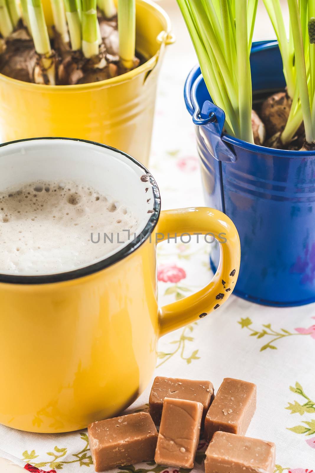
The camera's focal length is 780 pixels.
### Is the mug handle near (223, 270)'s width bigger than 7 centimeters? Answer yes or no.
No

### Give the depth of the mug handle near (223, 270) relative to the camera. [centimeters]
33.6 centimeters

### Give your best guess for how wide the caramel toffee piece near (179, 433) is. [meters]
0.016 meters

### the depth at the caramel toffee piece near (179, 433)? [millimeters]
312 millimeters

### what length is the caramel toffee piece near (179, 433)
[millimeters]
27 millimeters

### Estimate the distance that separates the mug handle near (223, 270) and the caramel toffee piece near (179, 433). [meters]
0.071 meters

